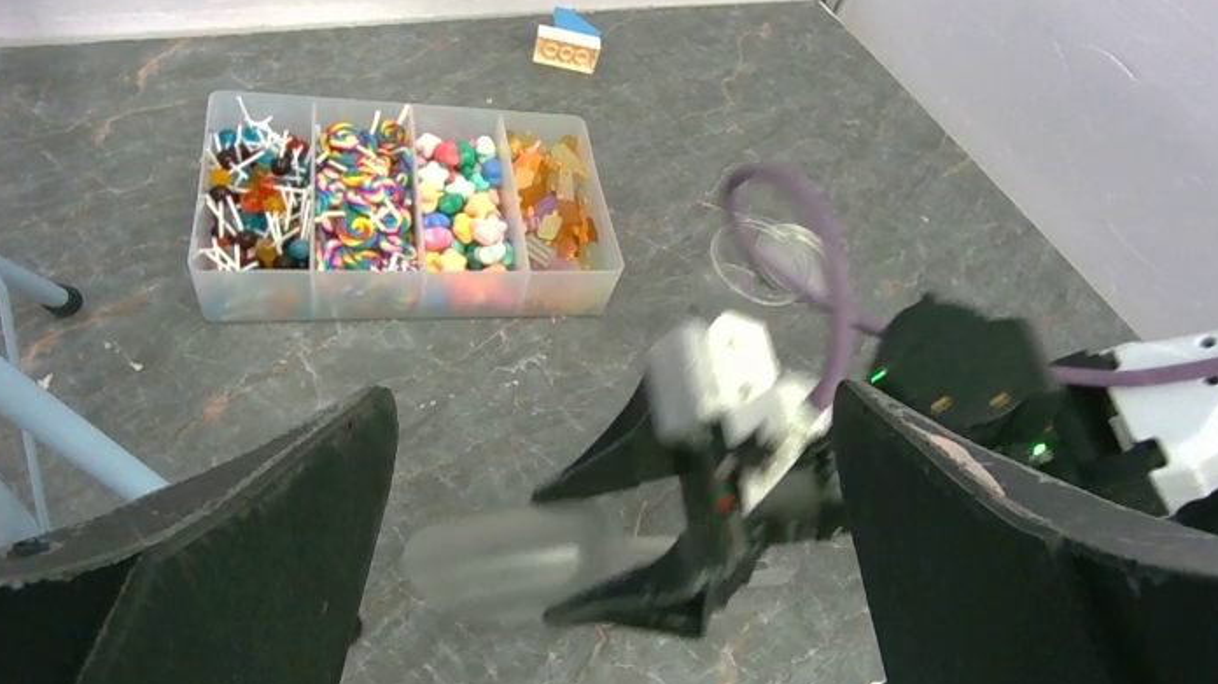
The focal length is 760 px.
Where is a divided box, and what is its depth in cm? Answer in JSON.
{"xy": [560, 280], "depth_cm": 54.9}
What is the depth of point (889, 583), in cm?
11.7
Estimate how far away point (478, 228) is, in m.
0.563
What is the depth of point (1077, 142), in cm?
83.0
